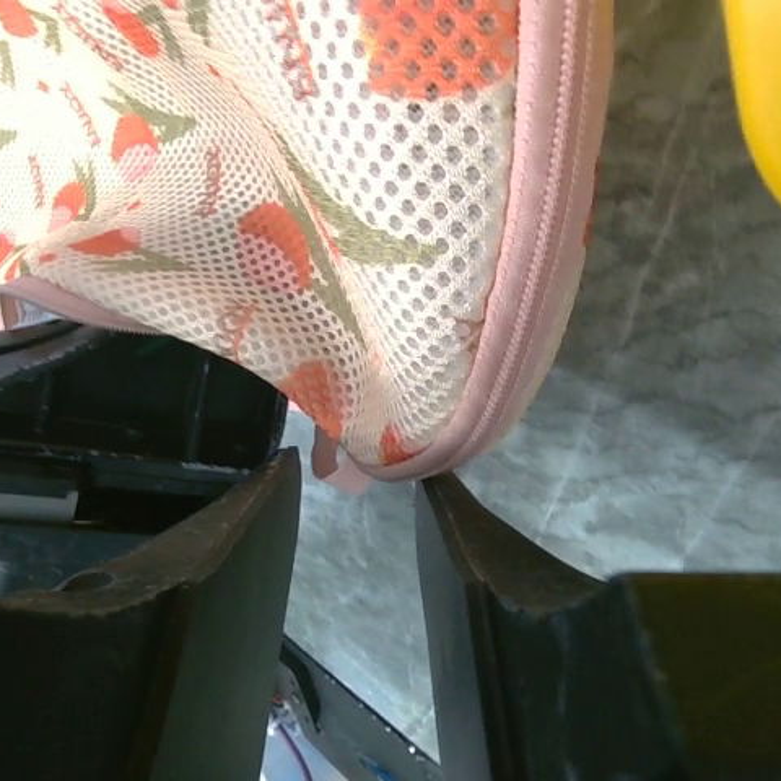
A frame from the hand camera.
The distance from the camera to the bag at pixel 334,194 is 4.4 in.
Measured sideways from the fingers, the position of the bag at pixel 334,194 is 0.1 in left.
